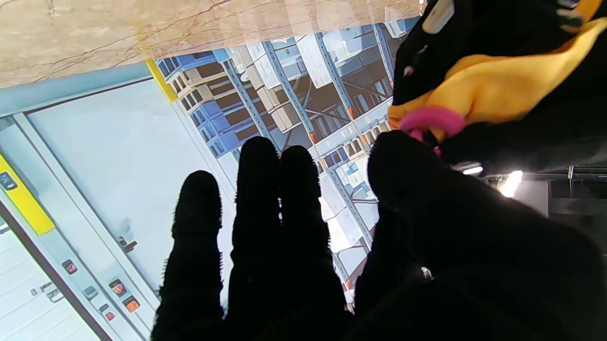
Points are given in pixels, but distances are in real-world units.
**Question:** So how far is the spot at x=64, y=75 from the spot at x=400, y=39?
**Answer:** Around 32.3 inches

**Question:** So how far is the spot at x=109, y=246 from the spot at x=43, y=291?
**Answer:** Around 3.1 inches

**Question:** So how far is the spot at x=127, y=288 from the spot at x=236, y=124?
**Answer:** Around 11.5 inches

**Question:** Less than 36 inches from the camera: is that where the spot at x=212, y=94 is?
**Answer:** Yes

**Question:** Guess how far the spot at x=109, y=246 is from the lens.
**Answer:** Around 13.5 inches

